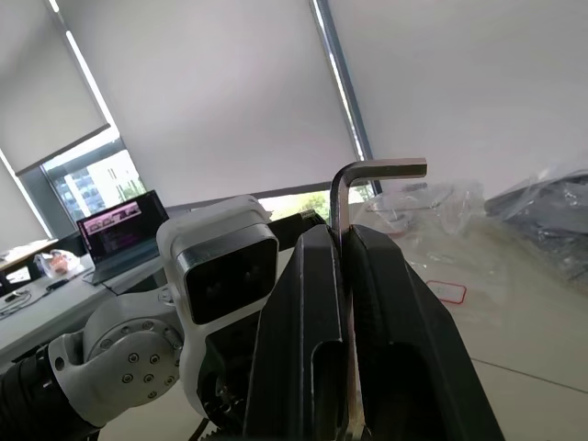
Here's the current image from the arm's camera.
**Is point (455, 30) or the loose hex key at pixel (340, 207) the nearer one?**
The loose hex key at pixel (340, 207)

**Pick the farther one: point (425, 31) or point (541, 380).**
Point (425, 31)

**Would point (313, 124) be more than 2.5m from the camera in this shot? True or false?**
False

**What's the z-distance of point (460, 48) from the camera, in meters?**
About 0.709m

